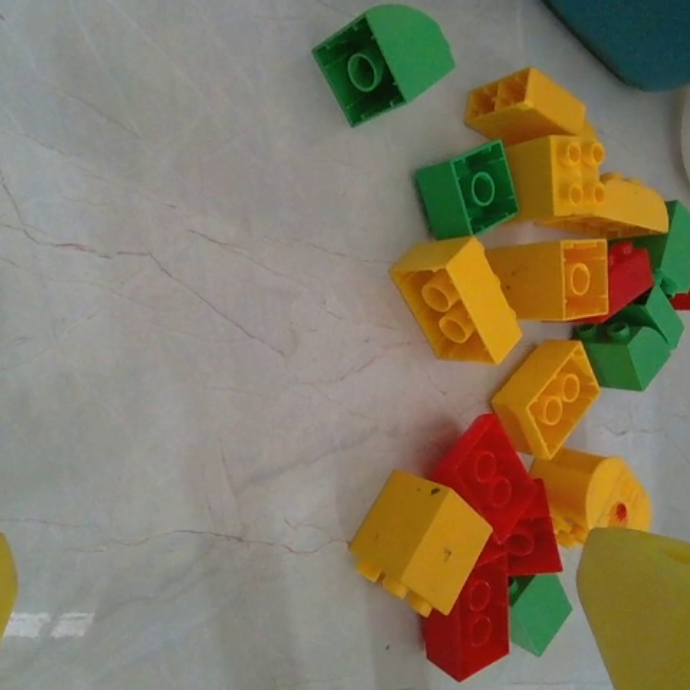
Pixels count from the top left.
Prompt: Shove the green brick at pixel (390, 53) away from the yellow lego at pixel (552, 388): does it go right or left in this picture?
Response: Left

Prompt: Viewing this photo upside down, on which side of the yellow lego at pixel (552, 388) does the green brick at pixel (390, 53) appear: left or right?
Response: Right

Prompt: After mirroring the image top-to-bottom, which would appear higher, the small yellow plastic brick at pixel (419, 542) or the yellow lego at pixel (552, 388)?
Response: The small yellow plastic brick

